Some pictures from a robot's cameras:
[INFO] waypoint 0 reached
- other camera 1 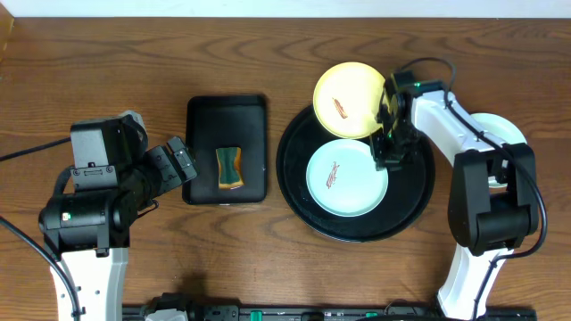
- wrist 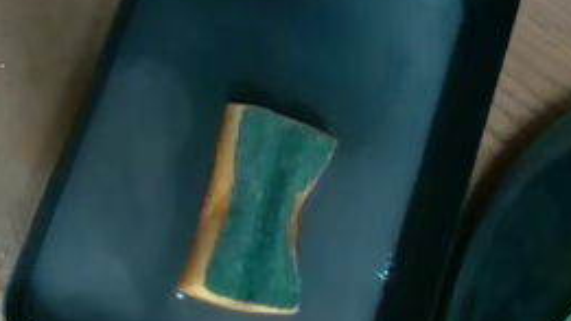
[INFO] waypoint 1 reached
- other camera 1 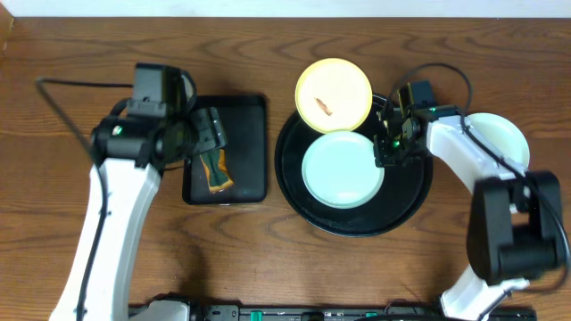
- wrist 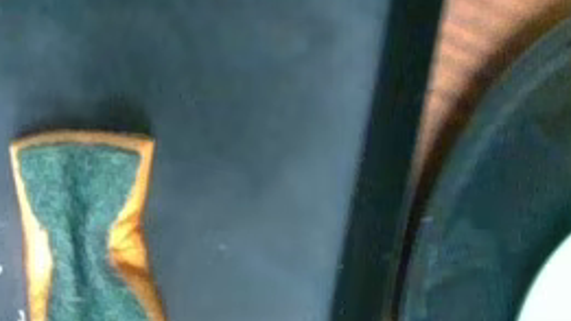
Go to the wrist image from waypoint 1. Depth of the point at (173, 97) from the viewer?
Judging by eye, the point at (173, 97) is 30.5 centimeters from the camera.
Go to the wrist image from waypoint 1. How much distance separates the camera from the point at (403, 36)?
The point at (403, 36) sits 32.7 centimeters from the camera.
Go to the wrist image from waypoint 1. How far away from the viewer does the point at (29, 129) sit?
The distance between the lens and the point at (29, 129) is 28.7 centimeters.
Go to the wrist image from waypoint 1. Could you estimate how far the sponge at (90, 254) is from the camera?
The camera is separated from the sponge at (90, 254) by 27.0 centimeters.
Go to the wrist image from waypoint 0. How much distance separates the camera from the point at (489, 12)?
Judging by eye, the point at (489, 12) is 39.6 centimeters from the camera.
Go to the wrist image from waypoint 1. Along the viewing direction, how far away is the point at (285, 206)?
The z-distance from the camera to the point at (285, 206) is 31.9 centimeters.
